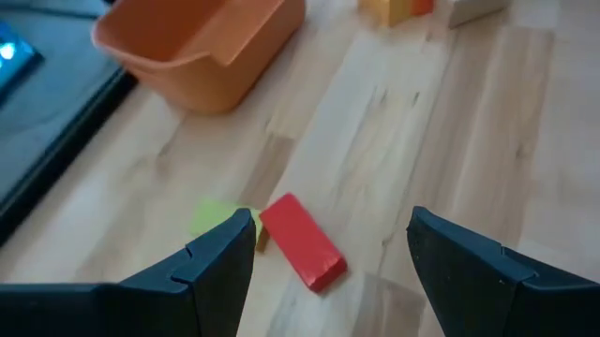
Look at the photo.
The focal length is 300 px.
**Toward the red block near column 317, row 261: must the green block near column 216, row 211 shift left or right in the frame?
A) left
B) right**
B)

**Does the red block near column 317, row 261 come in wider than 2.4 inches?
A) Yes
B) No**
B)

